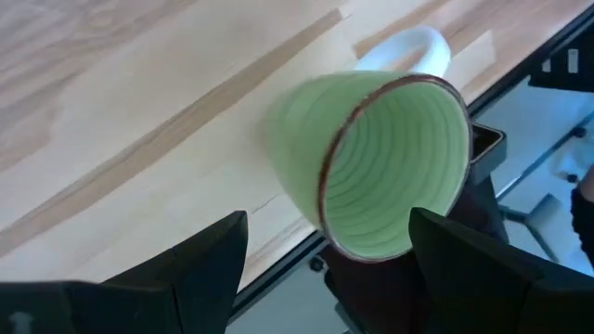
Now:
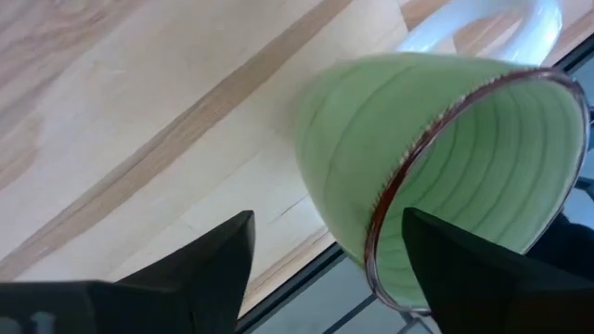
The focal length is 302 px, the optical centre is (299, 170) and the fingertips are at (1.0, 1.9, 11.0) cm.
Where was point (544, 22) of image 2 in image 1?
[438, 49]
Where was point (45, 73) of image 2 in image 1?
[71, 70]
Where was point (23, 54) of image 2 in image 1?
[57, 53]
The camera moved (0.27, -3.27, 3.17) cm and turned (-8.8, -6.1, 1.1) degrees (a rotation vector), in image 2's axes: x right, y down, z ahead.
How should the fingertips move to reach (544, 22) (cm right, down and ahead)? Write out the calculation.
Same point in image 1: (438, 49)
Lens distortion: small
With the camera's turn undone = (438, 49) rotated by (8.8, 6.1, -1.1) degrees = (490, -22)
Parallax in x = 490 - 544 = -54 px
Pixels from centre = 490 - 299 = 191 px
Depth = (focal length · move right - pixels from centre · move ahead) / parallax = (302 · 0.27 - 191 · 3.17) / (-54) = (81.54 - 605.47) / (-54) = -523.93 / (-54) = 9.7 cm
Right of the camera = (x - centre x) · depth / focal length = (544 - 299) · 9.7 / 302 = 7.9 cm
Down from the camera = (y - centre y) · depth / focal length = (22 - 170) · 9.7 / 302 = -4.8 cm
Offset = (right, down, depth) - fingertips = (7.9, -4.8, 9.7) - (1.0, 1.9, 11.0) = (6.9, -6.7, -1.3) cm
Would closing now pinch that exact spot? no
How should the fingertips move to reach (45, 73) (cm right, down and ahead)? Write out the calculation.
Same point in image 1: (71, 70)
Lens distortion: small
With the camera's turn undone = (71, 70) rotated by (8.8, 6.1, -1.1) degrees = (104, 29)
Parallax in x = 104 - 45 = 59 px
Pixels from centre = 104 - 299 = -195 px
Depth = (focal length · move right - pixels from centre · move ahead) / parallax = (302 · 0.27 - (-195) · 3.17) / 59 = (81.54 - (-618.15)) / 59 = 699.69 / 59 = 11.9 cm
Right of the camera ≈ -10.2 cm
Down from the camera ≈ -3.9 cm
Offset = (right, down, depth) - fingertips = (-10.2, -3.9, 11.9) - (1.0, 1.9, 11.0) = (-11.2, -5.8, 0.9) cm
Would closing now pinch that exact spot? no
